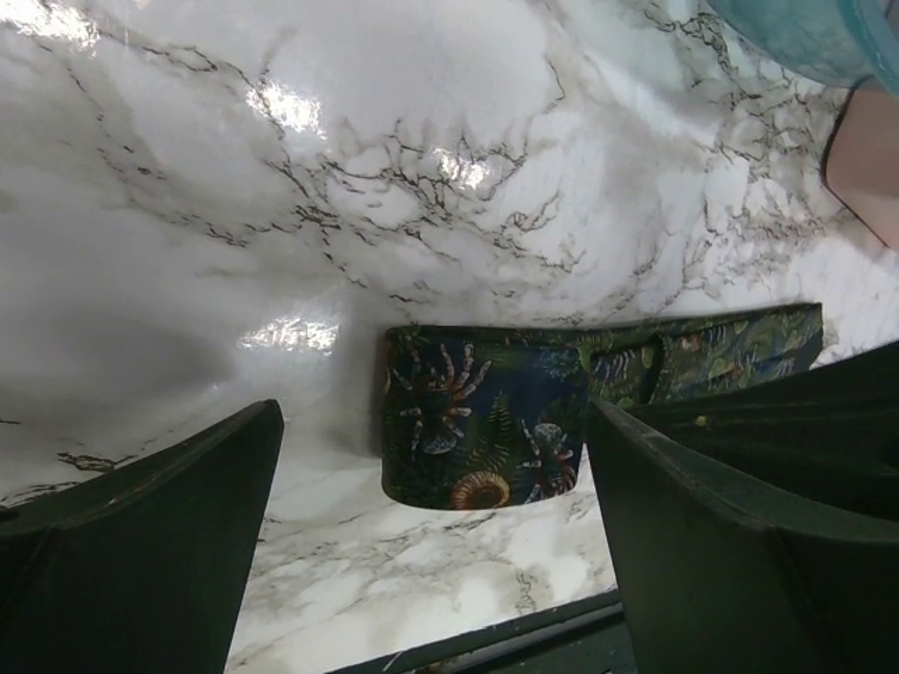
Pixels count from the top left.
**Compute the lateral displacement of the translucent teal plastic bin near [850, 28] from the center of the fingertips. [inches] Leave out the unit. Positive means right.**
5

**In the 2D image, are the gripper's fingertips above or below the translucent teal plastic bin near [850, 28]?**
below

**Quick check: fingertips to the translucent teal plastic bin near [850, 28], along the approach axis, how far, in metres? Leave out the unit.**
0.09

